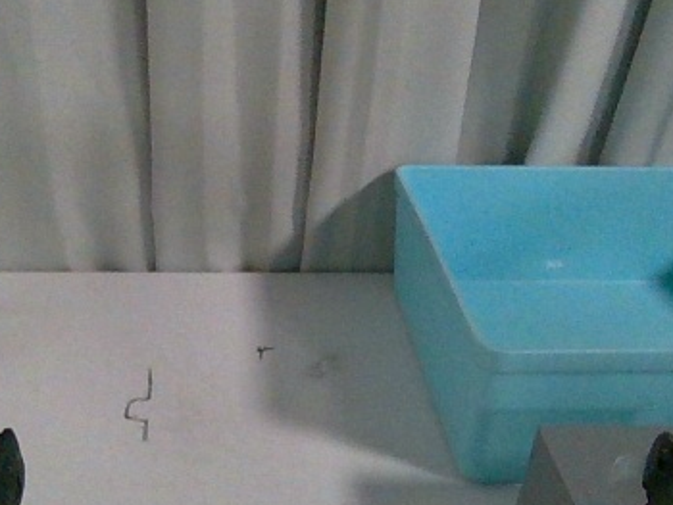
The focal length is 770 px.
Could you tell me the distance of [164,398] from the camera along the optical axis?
1.607ft

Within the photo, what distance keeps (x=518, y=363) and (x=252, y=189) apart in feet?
0.883

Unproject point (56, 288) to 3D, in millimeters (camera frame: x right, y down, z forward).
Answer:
(-222, 29, 589)

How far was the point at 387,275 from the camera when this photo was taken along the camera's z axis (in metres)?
0.644

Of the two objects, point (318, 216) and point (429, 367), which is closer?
point (429, 367)

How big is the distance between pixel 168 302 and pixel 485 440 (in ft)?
0.891

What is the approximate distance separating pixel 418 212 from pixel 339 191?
9.1 centimetres

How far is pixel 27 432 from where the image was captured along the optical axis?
17.82 inches

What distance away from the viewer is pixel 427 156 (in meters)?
0.590

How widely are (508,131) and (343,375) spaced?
23.0 cm

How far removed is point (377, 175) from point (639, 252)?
8.95 inches

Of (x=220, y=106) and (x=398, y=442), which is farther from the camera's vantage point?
(x=220, y=106)

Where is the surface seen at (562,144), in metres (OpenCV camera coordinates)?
(0.169, -0.081, 0.607)

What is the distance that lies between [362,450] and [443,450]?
4.9cm

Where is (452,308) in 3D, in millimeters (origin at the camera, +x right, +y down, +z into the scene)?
(65, 32, 446)

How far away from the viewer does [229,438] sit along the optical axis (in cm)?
46.4

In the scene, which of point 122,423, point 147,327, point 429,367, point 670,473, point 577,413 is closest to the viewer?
point 670,473

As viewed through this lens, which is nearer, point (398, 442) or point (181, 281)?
point (398, 442)

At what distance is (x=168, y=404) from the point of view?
48.7cm

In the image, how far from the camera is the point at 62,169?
554 millimetres

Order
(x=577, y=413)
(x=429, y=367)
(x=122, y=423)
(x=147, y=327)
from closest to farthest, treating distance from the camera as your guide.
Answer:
(x=577, y=413) → (x=122, y=423) → (x=429, y=367) → (x=147, y=327)

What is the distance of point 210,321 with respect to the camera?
56.7cm

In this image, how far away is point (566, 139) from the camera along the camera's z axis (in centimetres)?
60.5
